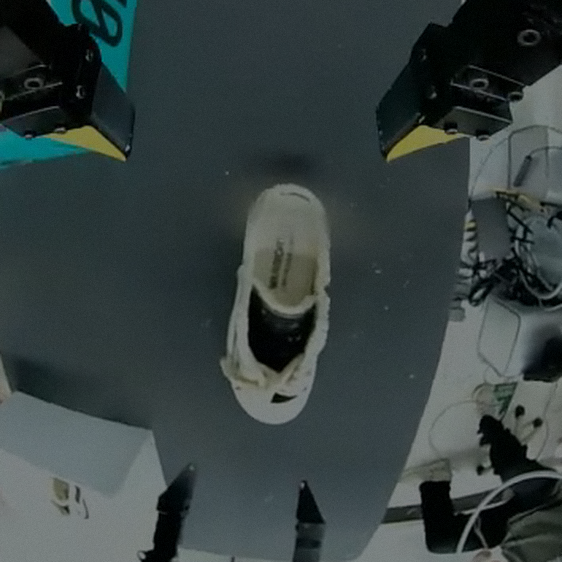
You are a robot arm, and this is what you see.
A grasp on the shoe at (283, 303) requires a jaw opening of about 8.4cm.
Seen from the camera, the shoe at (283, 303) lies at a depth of 29.1cm.
